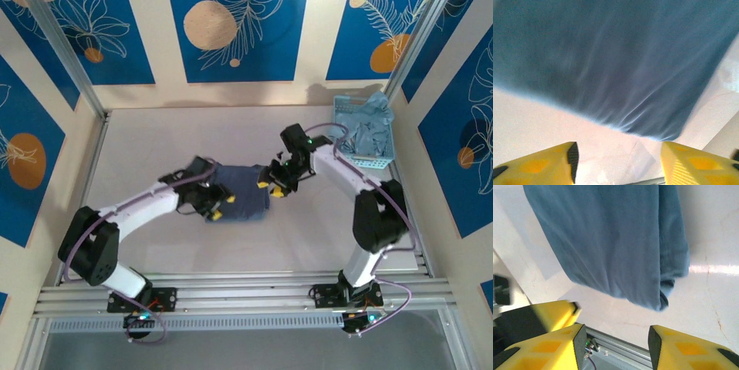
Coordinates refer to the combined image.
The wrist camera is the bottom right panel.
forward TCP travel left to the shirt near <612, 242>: 4.1 inches.
